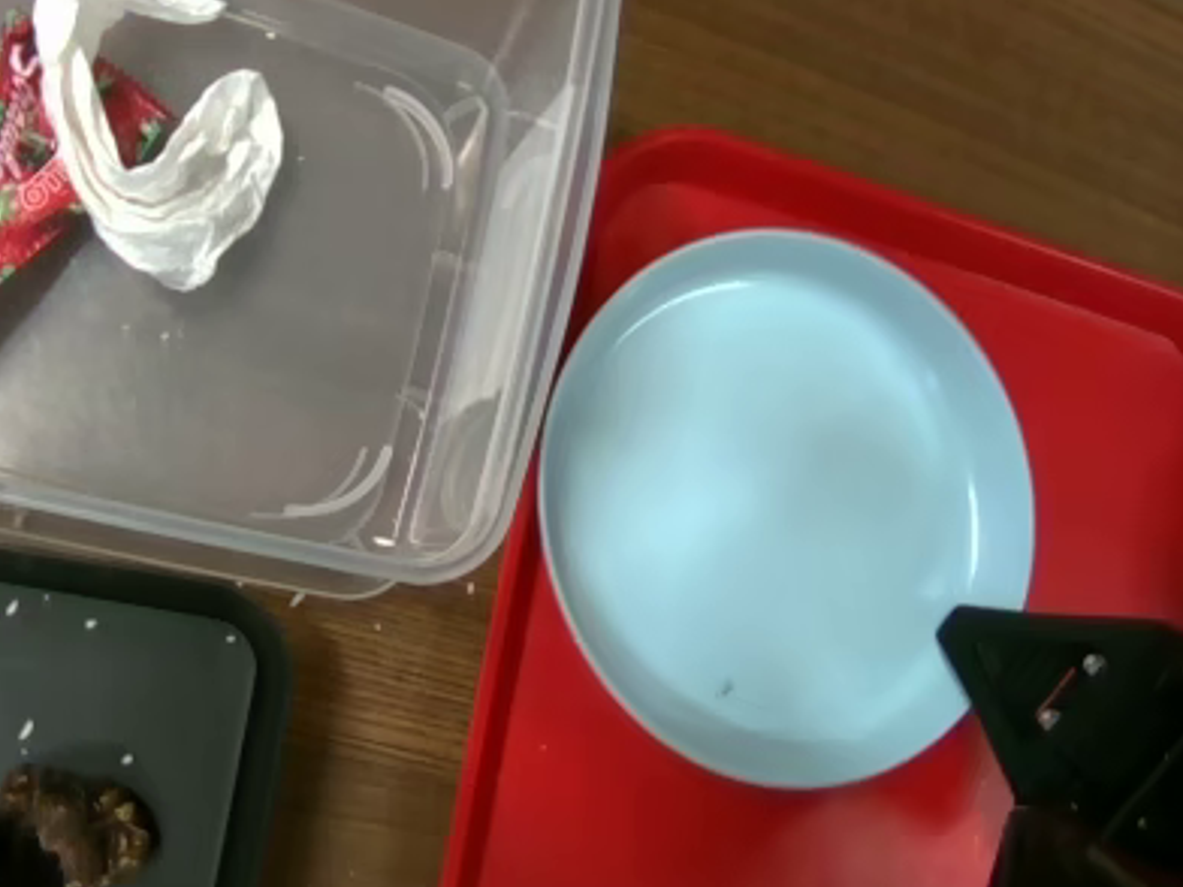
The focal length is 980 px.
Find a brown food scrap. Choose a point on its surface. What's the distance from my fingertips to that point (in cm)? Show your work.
Where the fingertips would meet: at (514, 859), depth ≈ 9.5 cm
Brown food scrap: at (89, 822), depth ≈ 26.5 cm
Forward = object depth - fingertip depth = 26.5 - 9.5 = 17.0 cm
Right of the fingertips ≈ -11.8 cm
Down from the fingertips ≈ 5.1 cm
Total distance = sqrt(forward^2 + right^2 + down^2) = sqrt(17.0^2 + (-11.8)^2 + 5.1^2) = 21.3 cm
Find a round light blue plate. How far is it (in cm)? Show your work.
Location: (786, 478)
Edge pixels: (787, 233), (787, 785)
Size in pixels = 785 - 233 = 552 px
Actual size ≈ 18.9 cm
Depth = focal length * actual size / size in pixels = 980 * 18.9 / 552 = 33.6 cm
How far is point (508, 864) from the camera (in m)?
0.308
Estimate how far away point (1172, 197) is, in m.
0.411
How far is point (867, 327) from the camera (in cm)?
35.9
